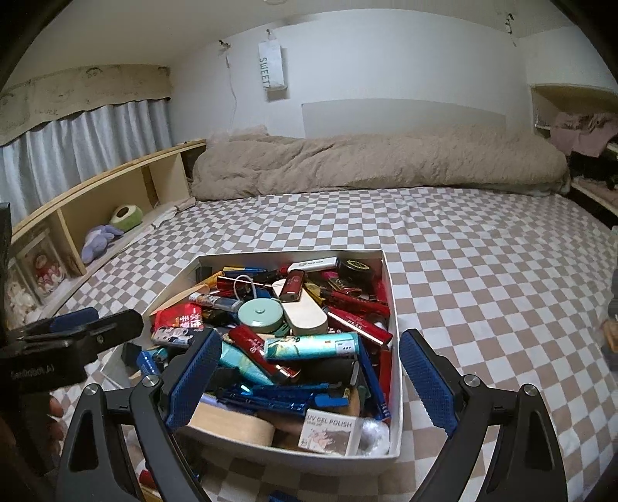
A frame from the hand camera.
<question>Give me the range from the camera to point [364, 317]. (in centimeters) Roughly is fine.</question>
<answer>24 cm</answer>
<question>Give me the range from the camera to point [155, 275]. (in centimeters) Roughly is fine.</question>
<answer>54 cm</answer>
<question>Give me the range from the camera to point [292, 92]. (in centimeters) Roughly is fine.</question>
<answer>101 cm</answer>
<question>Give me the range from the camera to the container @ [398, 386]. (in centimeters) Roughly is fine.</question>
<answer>15 cm</answer>
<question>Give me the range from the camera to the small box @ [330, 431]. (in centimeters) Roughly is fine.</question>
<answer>13 cm</answer>
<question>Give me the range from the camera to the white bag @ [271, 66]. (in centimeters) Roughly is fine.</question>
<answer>86 cm</answer>
